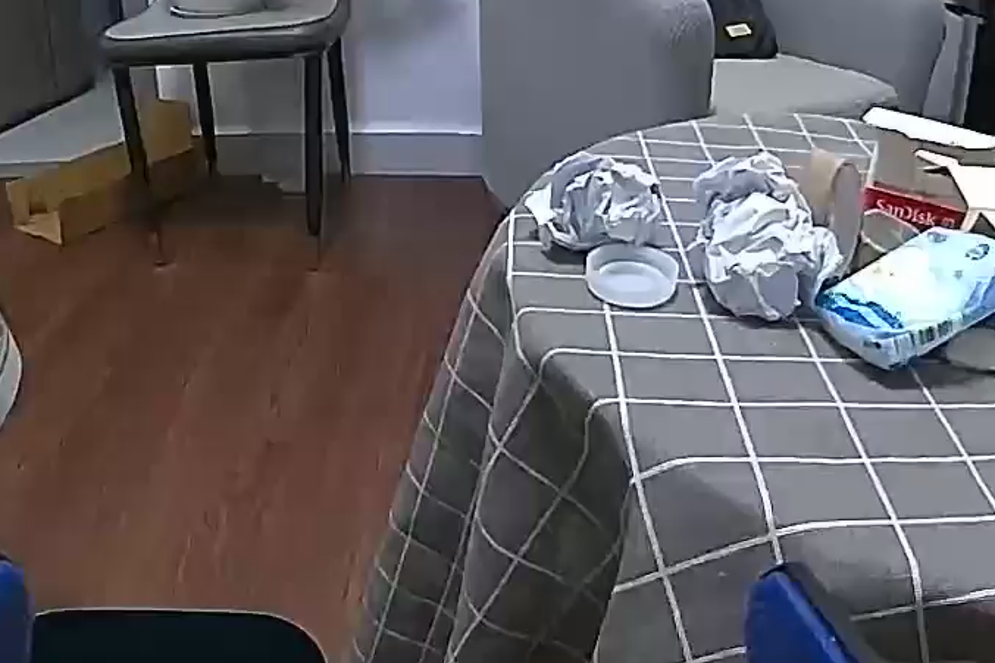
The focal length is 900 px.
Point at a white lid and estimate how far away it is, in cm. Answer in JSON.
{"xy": [631, 277], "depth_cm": 38.1}
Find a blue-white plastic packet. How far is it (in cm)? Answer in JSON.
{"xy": [917, 300], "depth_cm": 30.3}
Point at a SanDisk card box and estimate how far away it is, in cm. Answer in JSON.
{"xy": [917, 188], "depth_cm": 43.1}
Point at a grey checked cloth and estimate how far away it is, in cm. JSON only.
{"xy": [976, 512], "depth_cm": 23.8}
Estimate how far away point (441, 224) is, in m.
1.766
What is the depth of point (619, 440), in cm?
29.5
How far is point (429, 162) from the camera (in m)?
1.980
